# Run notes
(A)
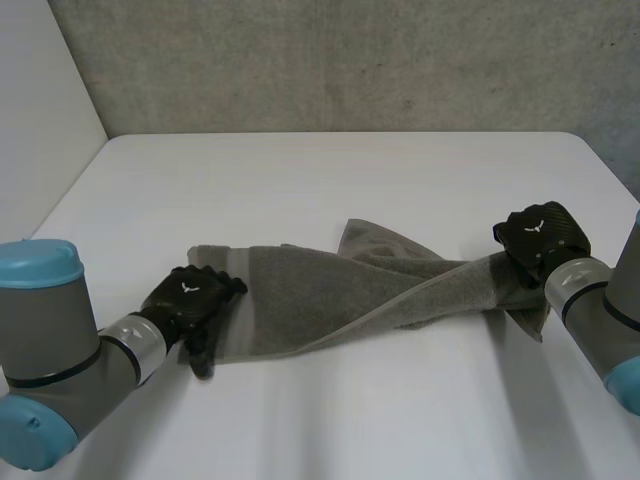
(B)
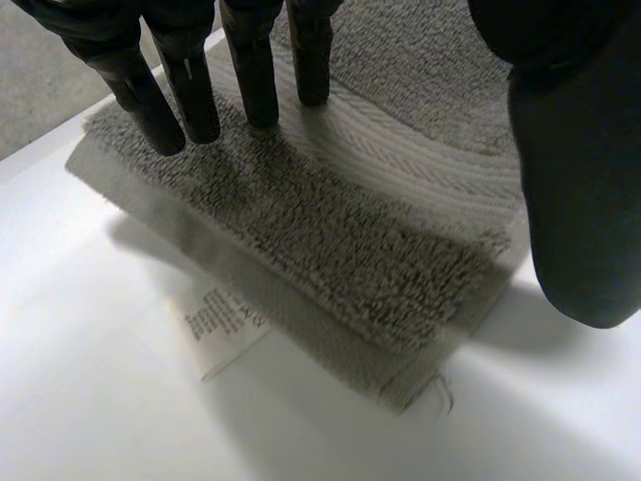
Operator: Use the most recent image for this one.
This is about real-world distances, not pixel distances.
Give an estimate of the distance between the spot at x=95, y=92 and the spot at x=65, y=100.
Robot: It comes to 4.3 cm.
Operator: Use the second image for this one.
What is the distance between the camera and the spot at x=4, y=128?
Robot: Somewhere near 53.6 cm.
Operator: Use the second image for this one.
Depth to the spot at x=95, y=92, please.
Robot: It's 58.7 cm away.
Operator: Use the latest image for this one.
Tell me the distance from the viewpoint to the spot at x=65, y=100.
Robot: The camera is 56.7 cm from the spot at x=65, y=100.
